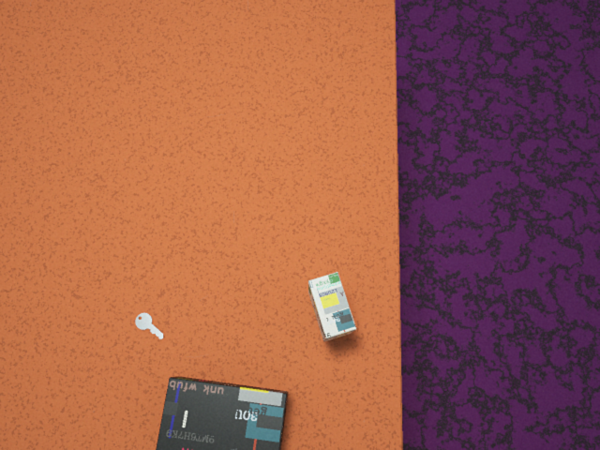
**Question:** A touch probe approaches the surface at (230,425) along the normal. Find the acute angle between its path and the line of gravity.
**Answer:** 0 degrees

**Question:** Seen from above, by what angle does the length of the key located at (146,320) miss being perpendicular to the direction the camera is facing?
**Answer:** 31 degrees

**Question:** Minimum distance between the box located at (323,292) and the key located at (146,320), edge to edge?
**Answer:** 17.3 cm

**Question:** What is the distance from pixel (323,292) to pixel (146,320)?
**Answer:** 21.9 cm

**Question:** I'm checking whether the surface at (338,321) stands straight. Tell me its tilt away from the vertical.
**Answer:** 90 degrees

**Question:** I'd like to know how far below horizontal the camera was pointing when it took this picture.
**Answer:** 75 degrees

